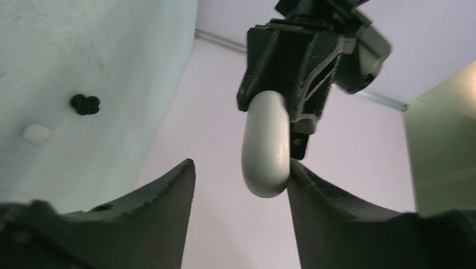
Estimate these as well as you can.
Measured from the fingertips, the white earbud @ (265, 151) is 39 mm away.
